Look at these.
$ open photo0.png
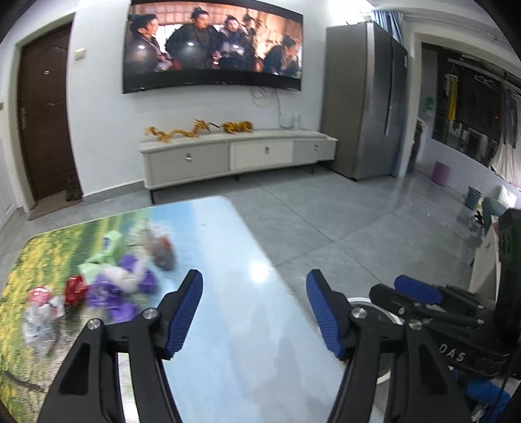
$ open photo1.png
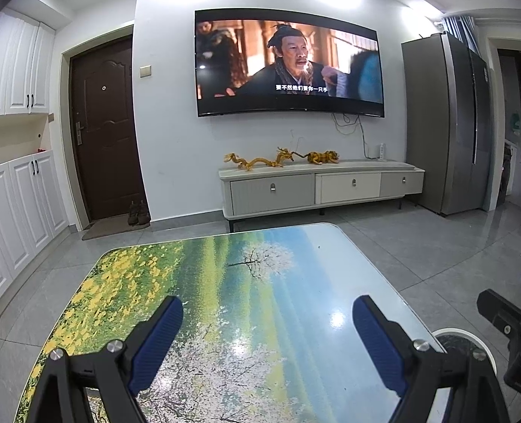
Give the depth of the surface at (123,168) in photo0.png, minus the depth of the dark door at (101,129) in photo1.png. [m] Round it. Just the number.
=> -0.5
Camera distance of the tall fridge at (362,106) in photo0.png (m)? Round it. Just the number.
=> 1.6
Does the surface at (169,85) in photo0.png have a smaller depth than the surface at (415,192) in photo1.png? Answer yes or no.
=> Yes.
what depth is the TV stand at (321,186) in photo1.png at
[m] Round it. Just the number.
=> 1.6
